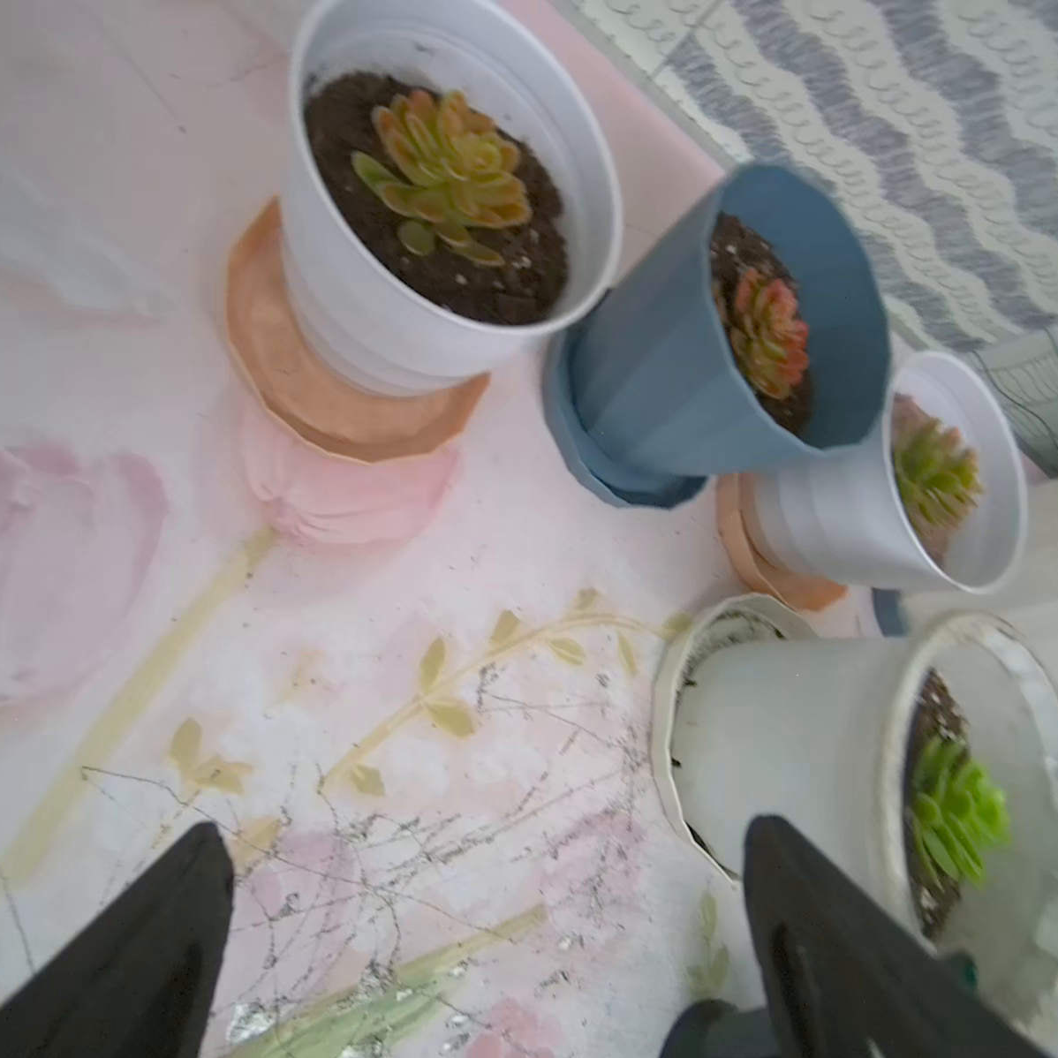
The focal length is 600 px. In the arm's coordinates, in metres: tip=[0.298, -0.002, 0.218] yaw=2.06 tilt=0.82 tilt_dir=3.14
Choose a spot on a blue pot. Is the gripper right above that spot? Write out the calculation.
Blue pot: pixel (672, 413)
Going straight down, the gripper lands at: (287, 732)
Gap right in the picture ≈ 0.155 m
Gap up in the picture ≈ 0.138 m
Picture right, in the arm's axes = (cos(yaw), sin(yaw)) = (cos(2.06), sin(2.06)) = (-0.470, 0.883)
Picture up, in the arm's axes = (-sin(yaw), cos(yaw)) = (-0.883, -0.470)
Move = gap right × picture right + gap up × picture up = 0.155 × (-0.470, 0.883) + 0.138 × (-0.883, -0.470) = (-0.195, 0.072) m
Goal = tip + move = (0.298, -0.002) + (-0.195, 0.072) = (0.103, 0.070) m
Length of the move = √((-0.195)² + 0.072²) = 0.208 m
Lined up (within 0.02 m)? 0.208 ≥ 0.02, so no
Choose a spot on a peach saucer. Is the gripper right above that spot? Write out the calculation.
Peach saucer: pixel (366, 428)
Going straight down, the gripper lands at: (287, 732)
Gap right in the picture ≈ 0.028 m
Gap up in the picture ≈ 0.137 m
Picture right, in the arm's axes = (cos(yaw), sin(yaw)) = (cos(2.06), sin(2.06)) = (-0.470, 0.883)
Picture up, in the arm's axes = (-sin(yaw), cos(yaw)) = (-0.883, -0.470)
Move = gap right × picture right + gap up × picture up = 0.028 × (-0.470, 0.883) + 0.137 × (-0.883, -0.470) = (-0.134, -0.040) m
Goal = tip + move = (0.298, -0.002) + (-0.134, -0.040) = (0.164, -0.042) m
Length of the move = √((-0.134)² + (-0.040)²) = 0.140 m
Lined up (within 0.02 m)? 0.140 ≥ 0.02, so no
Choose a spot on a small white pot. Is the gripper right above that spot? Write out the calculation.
Small white pot: pixel (826, 517)
Going straight down, the gripper lands at: (287, 732)
Gap right in the picture ≈ 0.277 m
Gap up in the picture ≈ 0.105 m
Picture right, in the arm's axes = (cos(yaw), sin(yaw)) = (cos(2.06), sin(2.06)) = (-0.470, 0.883)
Picture up, in the arm's axes = (-sin(yaw), cos(yaw)) = (-0.883, -0.470)
Move = gap right × picture right + gap up × picture up = 0.277 × (-0.470, 0.883) + 0.105 × (-0.883, -0.470) = (-0.223, 0.195) m
Goal = tip + move = (0.298, -0.002) + (-0.223, 0.195) = (0.075, 0.193) m
Length of the move = √((-0.223)² + 0.195²) = 0.296 m
Lined up (within 0.02 m)? 0.296 ≥ 0.02, so no
